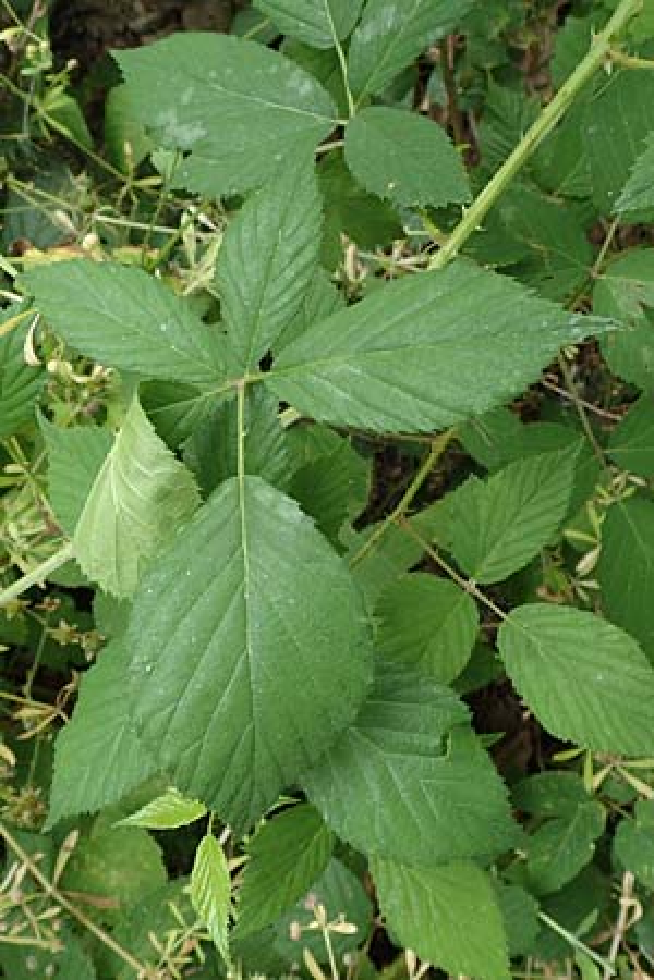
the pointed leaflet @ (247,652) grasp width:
6 cm
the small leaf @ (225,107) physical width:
5 cm
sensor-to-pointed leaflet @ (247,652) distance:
48 cm
